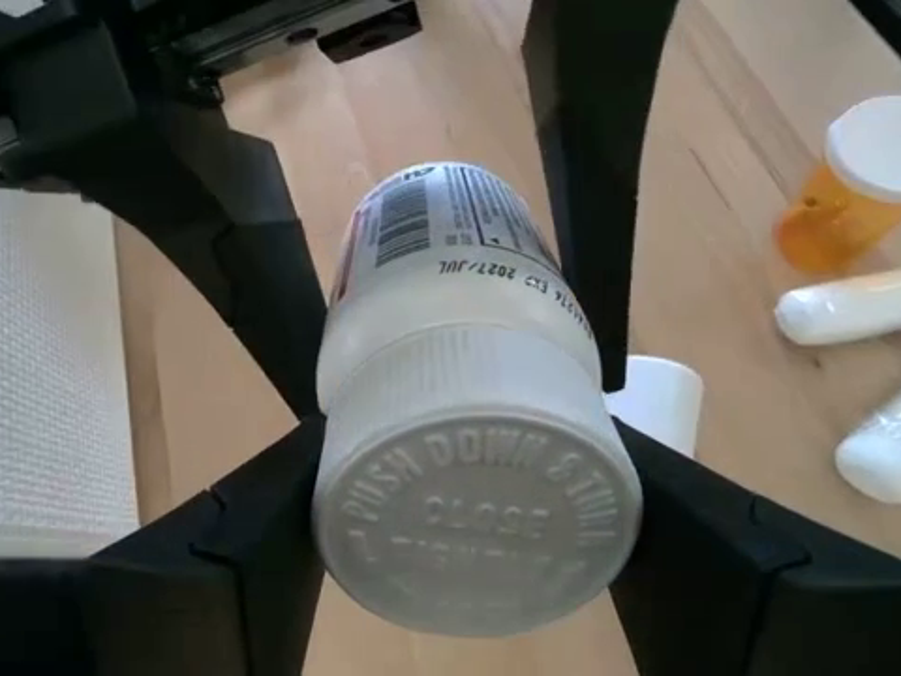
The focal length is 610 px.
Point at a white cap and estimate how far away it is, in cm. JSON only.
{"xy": [479, 498], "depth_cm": 7.8}
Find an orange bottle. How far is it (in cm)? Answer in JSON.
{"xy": [900, 143], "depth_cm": 22.5}
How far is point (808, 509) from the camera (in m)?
0.246
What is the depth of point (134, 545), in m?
0.064
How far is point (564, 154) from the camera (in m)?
0.105
